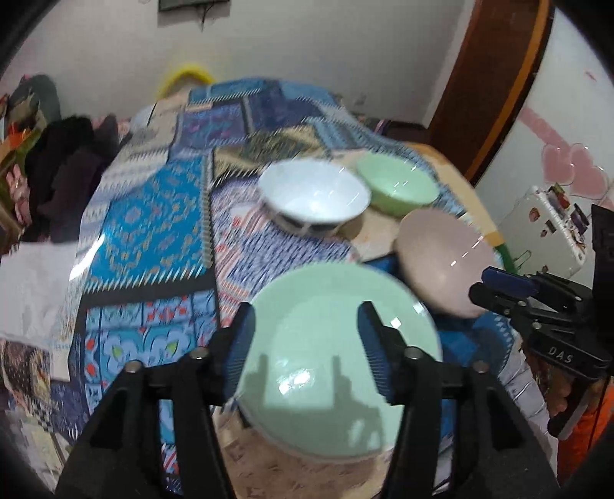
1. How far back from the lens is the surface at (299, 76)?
123.3 cm
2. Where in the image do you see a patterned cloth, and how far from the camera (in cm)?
(153, 230), 28.1 cm
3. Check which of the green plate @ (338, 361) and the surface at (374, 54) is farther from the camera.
The surface at (374, 54)
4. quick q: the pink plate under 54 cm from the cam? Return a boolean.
True
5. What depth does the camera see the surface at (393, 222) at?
32.4 cm
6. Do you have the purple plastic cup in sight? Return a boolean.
False
